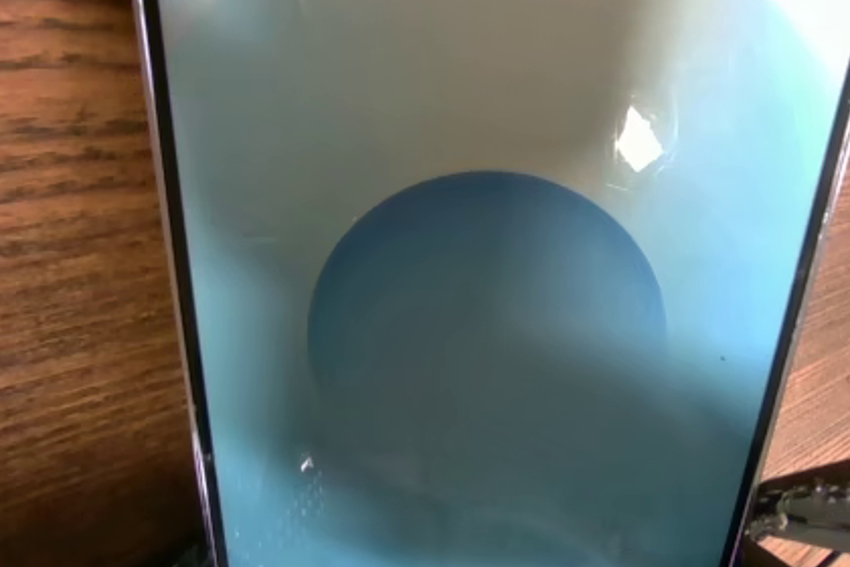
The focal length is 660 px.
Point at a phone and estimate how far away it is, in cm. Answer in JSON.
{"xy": [502, 158], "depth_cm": 6.5}
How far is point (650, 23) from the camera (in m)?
0.060
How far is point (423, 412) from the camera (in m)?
0.075
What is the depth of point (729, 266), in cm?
7.2
